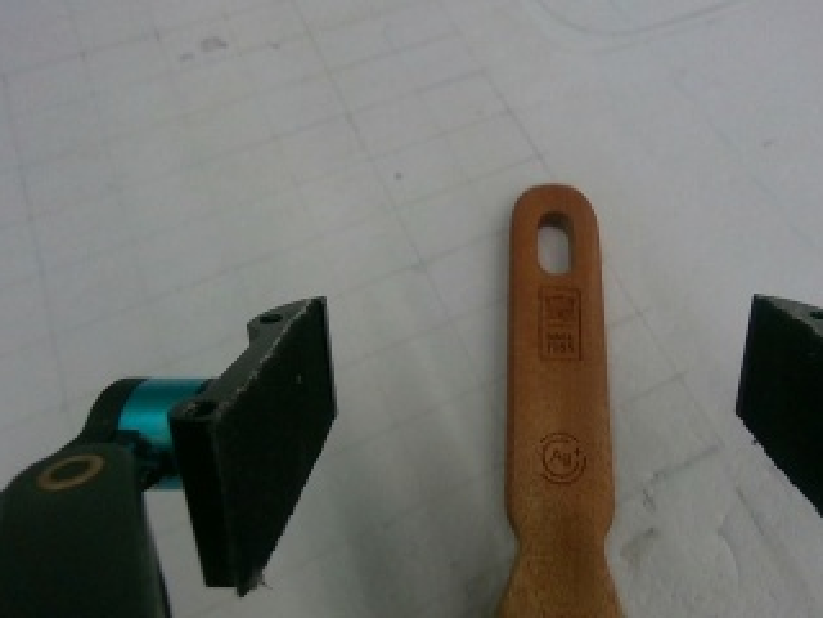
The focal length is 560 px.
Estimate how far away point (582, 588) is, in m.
0.117
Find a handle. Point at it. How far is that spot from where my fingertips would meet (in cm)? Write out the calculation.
Where the fingertips would meet: at (522, 340), depth ≈ 11.2 cm
Handle: at (556, 397), depth ≈ 13.3 cm
Ahead = object depth - fingertip depth = 13.3 - 11.2 = 2.1 cm
Right of the fingertips ≈ 1.0 cm
Down from the fingertips ≈ 1.5 cm
Distance = √(ahead² + right² + down²) = √(2.1² + 1.0² + 1.5²) = 2.8 cm
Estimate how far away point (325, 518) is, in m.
0.129
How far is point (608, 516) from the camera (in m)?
0.124
